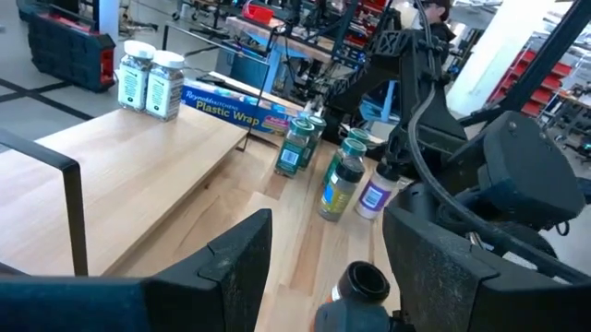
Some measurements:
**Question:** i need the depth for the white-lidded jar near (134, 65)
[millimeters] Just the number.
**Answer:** 465

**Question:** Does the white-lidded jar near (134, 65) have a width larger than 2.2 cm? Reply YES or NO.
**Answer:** YES.

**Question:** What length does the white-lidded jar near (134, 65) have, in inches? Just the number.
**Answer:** 4.3

